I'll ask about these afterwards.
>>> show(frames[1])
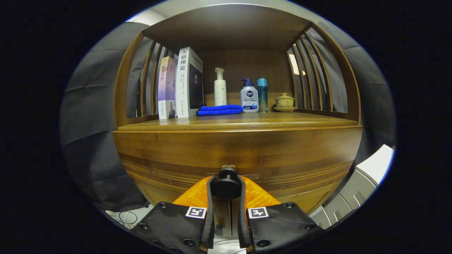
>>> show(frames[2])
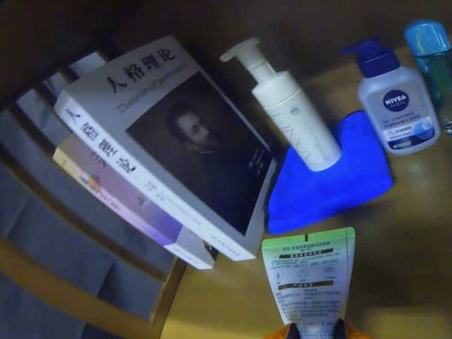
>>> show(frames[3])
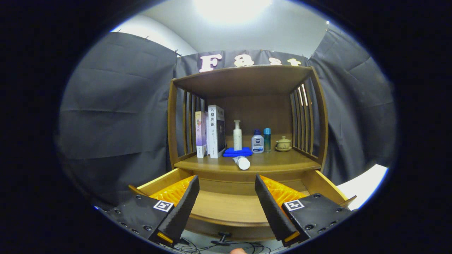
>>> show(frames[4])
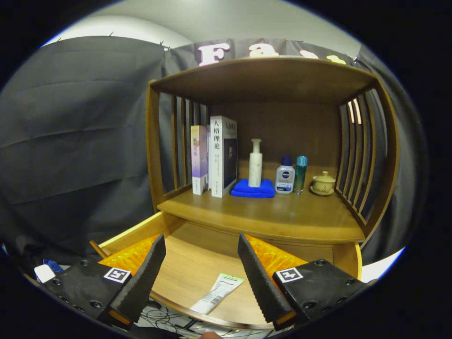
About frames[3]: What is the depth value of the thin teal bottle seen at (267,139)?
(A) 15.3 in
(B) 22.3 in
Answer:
B
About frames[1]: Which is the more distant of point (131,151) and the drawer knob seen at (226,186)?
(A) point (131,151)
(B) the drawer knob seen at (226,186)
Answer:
A
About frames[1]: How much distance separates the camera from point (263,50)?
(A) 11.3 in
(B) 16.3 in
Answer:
B
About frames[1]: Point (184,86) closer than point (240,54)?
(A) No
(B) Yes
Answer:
B
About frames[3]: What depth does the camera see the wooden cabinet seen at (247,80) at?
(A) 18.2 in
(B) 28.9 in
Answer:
A
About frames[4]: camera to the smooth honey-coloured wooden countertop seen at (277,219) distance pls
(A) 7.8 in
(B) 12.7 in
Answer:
B
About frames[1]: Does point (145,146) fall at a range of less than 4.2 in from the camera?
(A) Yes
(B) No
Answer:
B
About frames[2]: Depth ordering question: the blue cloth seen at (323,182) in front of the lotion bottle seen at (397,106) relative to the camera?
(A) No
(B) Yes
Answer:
A
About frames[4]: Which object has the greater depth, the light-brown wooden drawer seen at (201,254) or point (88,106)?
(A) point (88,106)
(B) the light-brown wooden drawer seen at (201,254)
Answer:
A
